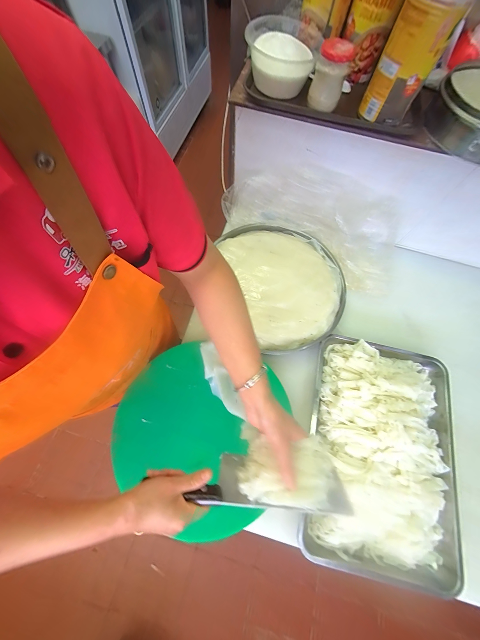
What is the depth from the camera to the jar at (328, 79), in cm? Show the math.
Edge pixels: (341, 38), (316, 110)
Physical size across the view ~ 15.5 cm
Size in the image = sqrt((341 - 316)**2 + (110 - 38)**2) = 76 px
Focal length ~ 230 px
Distance = focal length * physical size / size in the image = 230 * 15.5 / 76 = 46.9 cm
